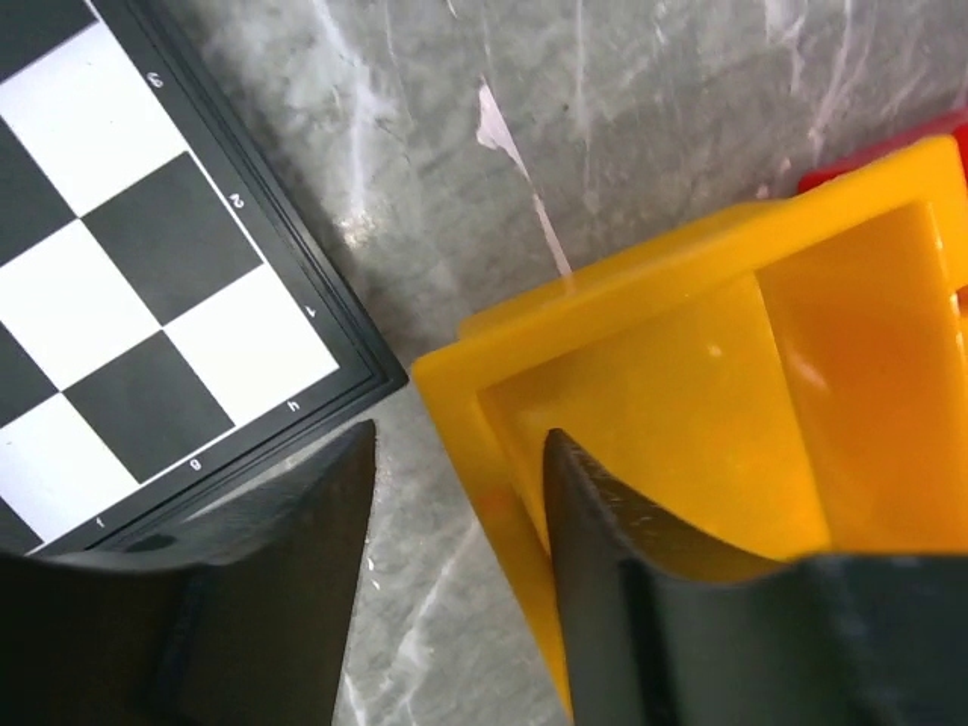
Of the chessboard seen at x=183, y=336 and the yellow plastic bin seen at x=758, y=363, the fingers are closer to the chessboard.
